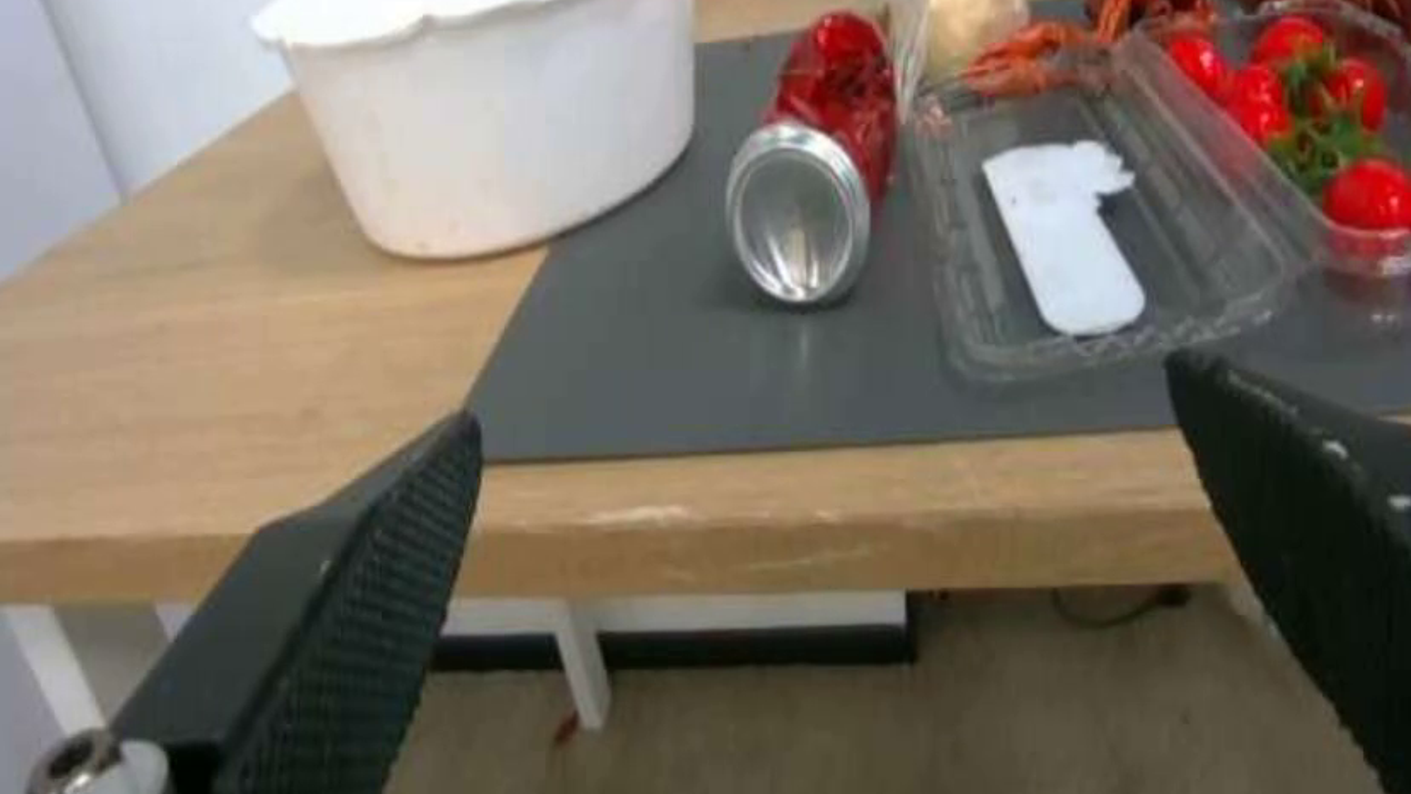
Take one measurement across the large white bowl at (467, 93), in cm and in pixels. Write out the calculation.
True size ≈ 18.6 cm
Endpoints: (324, 145), (693, 12)
Size in the image = √((693 − 324)² + (145 − 12)²) = 392 px
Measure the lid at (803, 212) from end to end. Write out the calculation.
True size ≈ 5.4 cm
Endpoints: (726, 212), (869, 212)
Size in the image = 869 − 726 = 143 px
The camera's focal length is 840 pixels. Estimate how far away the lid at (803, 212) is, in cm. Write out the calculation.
Distance from the camera = focal length × true size / size in the image = 840 × 5.4 / 143 = 31.7 cm
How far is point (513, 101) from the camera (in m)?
0.372
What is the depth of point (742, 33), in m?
0.649
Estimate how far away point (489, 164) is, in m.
0.383
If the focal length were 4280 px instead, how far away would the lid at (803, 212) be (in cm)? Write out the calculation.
Distance from the camera = focal length × true size / size in the image = 4280 × 5.4 / 143 = 161.6 cm
